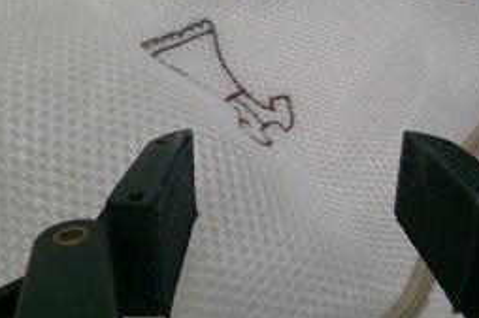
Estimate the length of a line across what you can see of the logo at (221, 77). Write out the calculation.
True span ≈ 6.7 cm
Endpoints: (175, 32), (272, 126)
Apparent span = √((272 − 175)² + (126 − 32)²) = 135 px
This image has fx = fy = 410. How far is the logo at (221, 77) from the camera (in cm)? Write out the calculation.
Depth = focal length × true span ÷ apparent span = 410 × 6.7 ÷ 135 = 20.3 cm
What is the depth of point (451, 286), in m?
0.08
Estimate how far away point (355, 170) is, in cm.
20.5
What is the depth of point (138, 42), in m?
0.19
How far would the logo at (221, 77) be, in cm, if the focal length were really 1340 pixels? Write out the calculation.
Depth = focal length × true span ÷ apparent span = 1340 × 6.7 ÷ 135 = 66.5 cm
